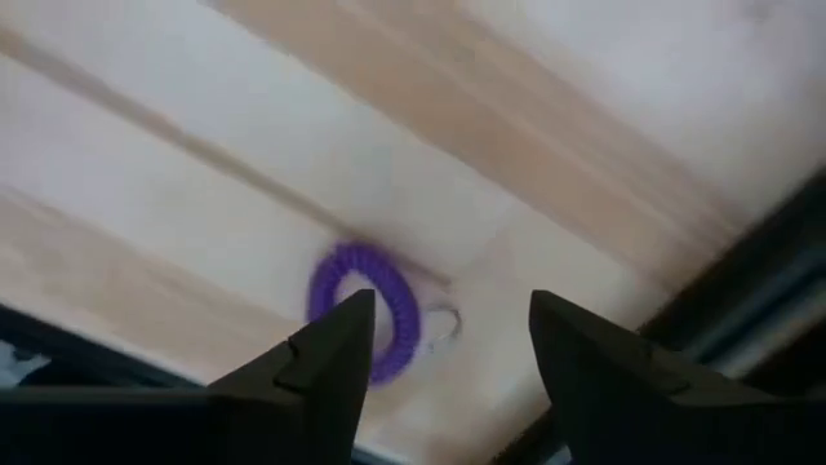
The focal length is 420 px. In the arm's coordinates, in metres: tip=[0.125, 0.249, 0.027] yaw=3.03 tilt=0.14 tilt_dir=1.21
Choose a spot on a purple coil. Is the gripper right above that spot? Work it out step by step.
Purple coil: at (356, 257)
Going straight down, the gripper lands at: (447, 232)
Error right in the picture: about -0.031 m
Error up in the picture: about -0.009 m
Picture right, in the arm's axes = (cos(yaw), sin(yaw)) = (cos(3.03), sin(3.03)) = (-0.994, 0.111)
Picture up, in the arm's axes = (-sin(yaw), cos(yaw)) = (-0.111, -0.994)
Move = error right * picture right + error up * picture up = -0.031 * (-0.994, 0.111) + (-0.009) * (-0.111, -0.994) = (0.032, 0.006) m
Goal = tip + move = (0.125, 0.249) + (0.032, 0.006) = (0.157, 0.255) m
Distance to move = sqrt(0.032^2 + 0.006^2) = 0.033 m
Lined up (within 0.02 m)? 0.033 >= 0.02, so no
